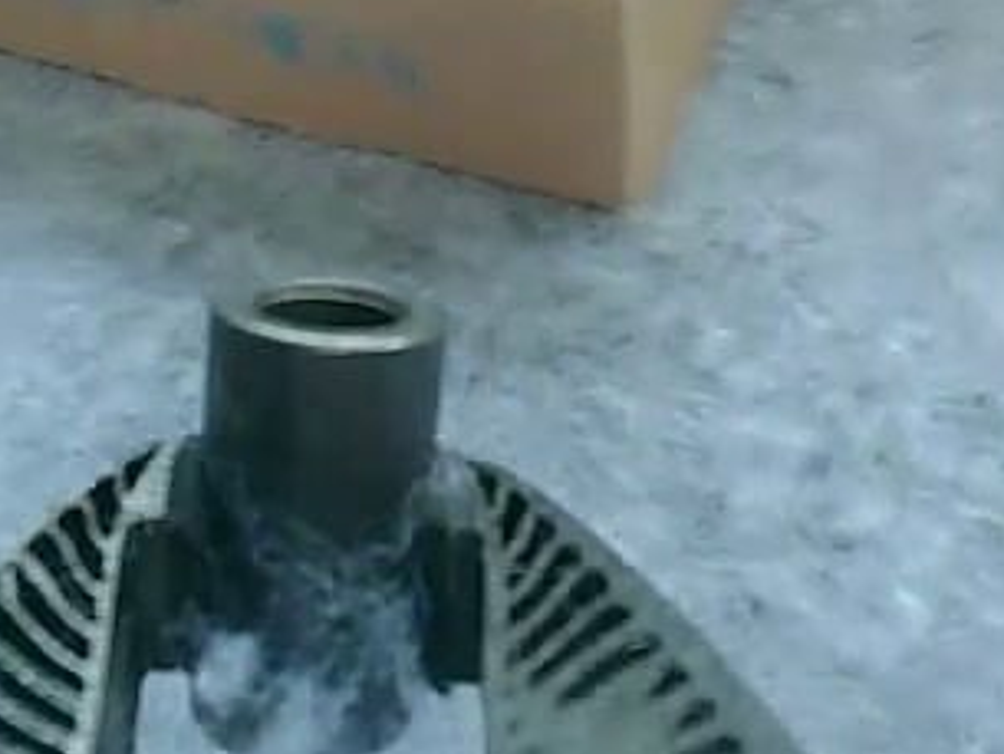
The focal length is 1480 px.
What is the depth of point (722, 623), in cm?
19.7
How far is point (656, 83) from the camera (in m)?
0.235
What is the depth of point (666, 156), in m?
0.252
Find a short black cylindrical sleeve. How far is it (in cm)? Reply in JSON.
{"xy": [330, 370], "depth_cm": 10.6}
